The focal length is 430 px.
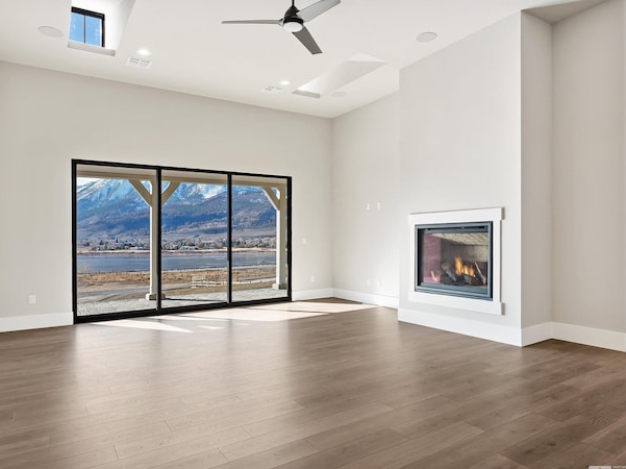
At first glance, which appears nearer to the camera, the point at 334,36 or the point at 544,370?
the point at 544,370

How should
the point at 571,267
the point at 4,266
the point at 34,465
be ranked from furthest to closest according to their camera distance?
the point at 4,266
the point at 571,267
the point at 34,465

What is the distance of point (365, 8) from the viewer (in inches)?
169

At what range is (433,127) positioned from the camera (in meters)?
5.37

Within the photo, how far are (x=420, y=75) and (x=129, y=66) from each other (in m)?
3.81

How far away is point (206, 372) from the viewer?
3.65m

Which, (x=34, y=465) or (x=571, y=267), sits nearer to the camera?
(x=34, y=465)

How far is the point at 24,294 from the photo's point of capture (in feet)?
18.4

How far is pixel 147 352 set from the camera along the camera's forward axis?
433cm

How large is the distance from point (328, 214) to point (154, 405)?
226 inches

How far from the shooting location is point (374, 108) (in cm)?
726

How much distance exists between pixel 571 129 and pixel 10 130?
671 cm

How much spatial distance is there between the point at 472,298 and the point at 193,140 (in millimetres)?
4752

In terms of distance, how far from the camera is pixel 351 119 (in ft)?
25.6

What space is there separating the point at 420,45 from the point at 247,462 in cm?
479

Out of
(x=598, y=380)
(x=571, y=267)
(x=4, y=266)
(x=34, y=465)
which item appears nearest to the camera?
(x=34, y=465)

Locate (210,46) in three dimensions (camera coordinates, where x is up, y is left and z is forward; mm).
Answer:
(2226, 1207, 5086)

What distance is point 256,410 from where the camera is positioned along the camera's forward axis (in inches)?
111

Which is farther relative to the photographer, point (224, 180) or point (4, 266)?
point (224, 180)

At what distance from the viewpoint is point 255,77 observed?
6108 millimetres

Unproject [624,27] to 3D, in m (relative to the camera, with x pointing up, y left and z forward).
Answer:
(2.02, -3.05, 4.15)

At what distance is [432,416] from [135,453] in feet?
5.68

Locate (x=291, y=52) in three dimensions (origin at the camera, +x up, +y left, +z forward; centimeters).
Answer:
(224, 27, 529)
